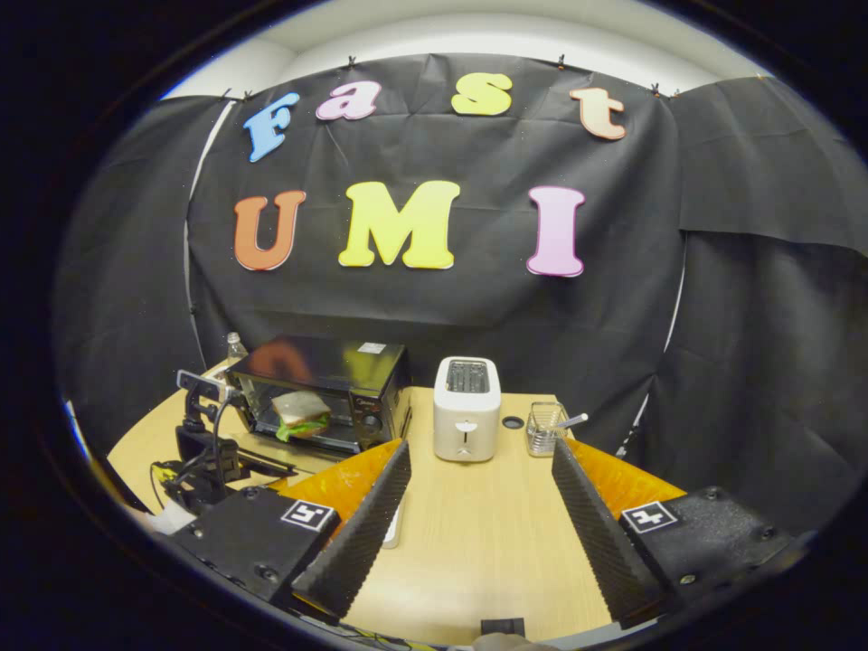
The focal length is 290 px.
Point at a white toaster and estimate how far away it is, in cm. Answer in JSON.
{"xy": [465, 378], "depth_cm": 60.0}
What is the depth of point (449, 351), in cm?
88.0
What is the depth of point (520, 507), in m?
0.414
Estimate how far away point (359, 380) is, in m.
0.465
